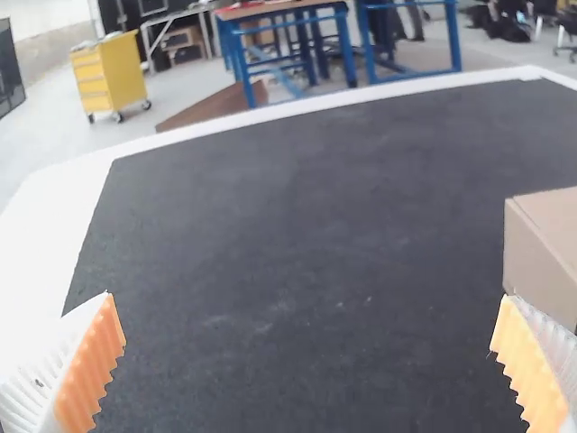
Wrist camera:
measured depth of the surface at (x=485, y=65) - 466.5 centimeters
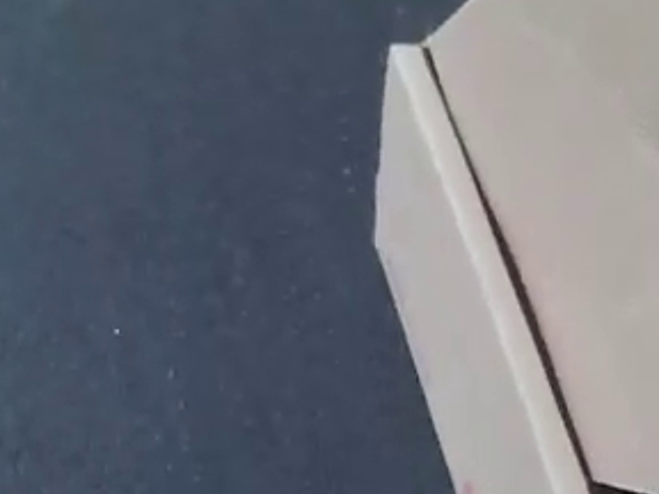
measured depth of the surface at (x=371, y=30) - 36.8 centimeters
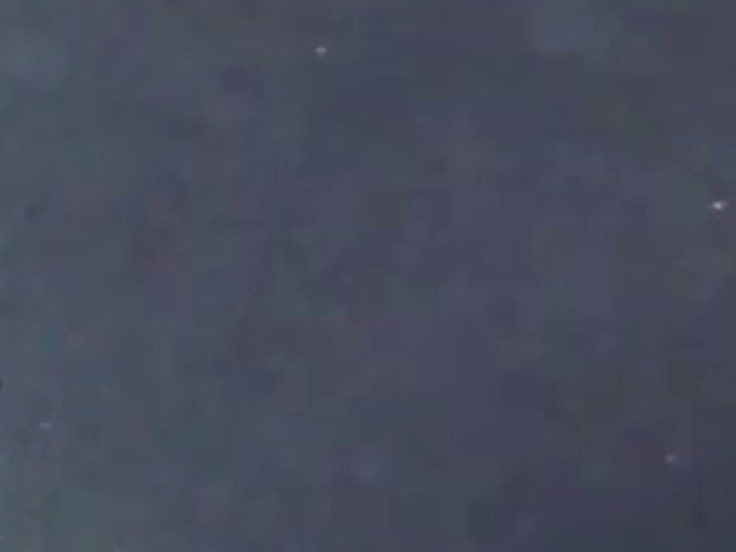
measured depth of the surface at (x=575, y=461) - 36.8 centimeters
